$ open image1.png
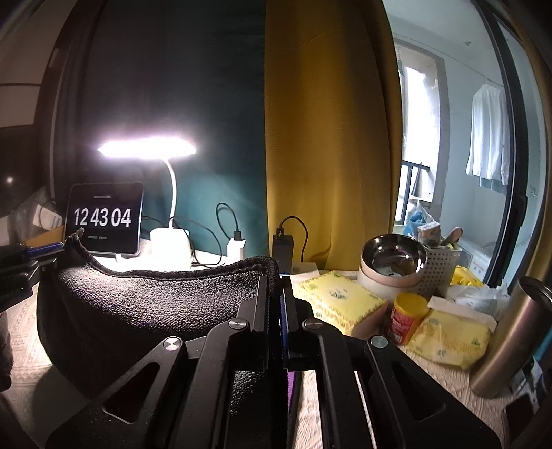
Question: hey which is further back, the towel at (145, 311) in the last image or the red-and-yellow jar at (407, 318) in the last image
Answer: the red-and-yellow jar

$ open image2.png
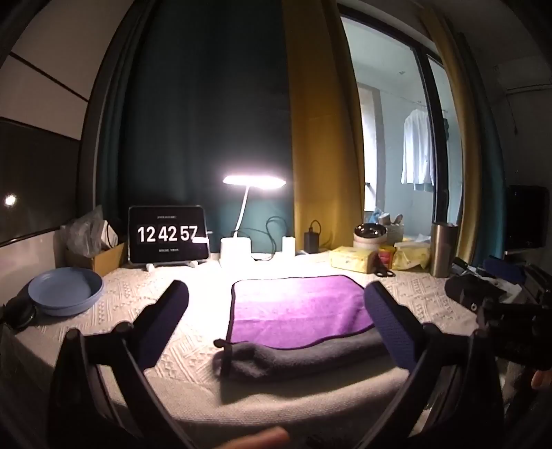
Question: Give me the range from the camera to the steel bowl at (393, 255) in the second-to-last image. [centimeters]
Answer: 32.6 cm

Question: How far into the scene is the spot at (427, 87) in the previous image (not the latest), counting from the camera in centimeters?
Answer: 140.6 cm

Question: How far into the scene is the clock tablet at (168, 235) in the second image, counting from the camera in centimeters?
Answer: 57.6 cm

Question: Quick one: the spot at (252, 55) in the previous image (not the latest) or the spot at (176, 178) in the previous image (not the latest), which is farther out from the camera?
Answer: the spot at (176, 178) in the previous image (not the latest)

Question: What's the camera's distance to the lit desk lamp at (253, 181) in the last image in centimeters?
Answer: 53.4 cm

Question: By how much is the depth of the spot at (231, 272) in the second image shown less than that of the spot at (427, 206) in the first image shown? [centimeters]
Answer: 117.1 cm

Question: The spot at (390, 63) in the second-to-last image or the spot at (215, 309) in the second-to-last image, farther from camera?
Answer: the spot at (390, 63) in the second-to-last image

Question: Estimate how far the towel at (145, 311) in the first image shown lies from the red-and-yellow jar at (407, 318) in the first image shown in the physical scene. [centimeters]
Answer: 30.1 cm

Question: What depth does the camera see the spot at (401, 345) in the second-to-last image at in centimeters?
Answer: 23.3 cm

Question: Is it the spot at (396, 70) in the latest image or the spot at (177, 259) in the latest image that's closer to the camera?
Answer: the spot at (177, 259) in the latest image

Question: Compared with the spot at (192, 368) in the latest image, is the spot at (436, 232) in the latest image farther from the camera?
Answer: yes

